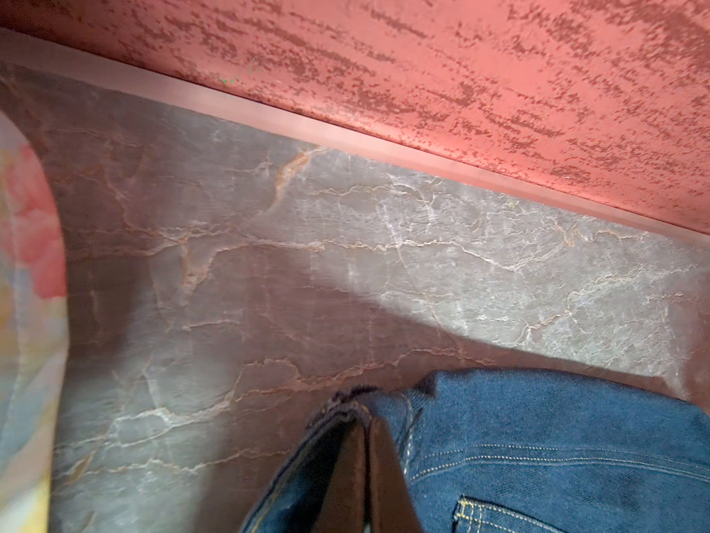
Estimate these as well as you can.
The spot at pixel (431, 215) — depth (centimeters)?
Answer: 21.6cm
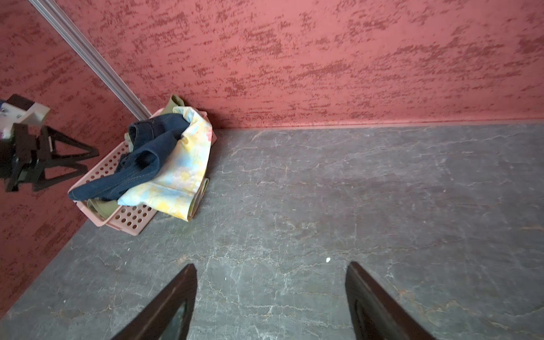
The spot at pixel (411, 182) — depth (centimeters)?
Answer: 32.0cm
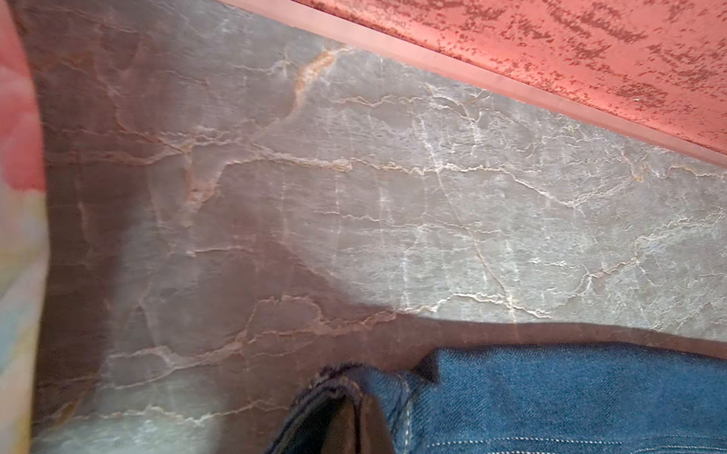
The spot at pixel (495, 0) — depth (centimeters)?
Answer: 18.4cm
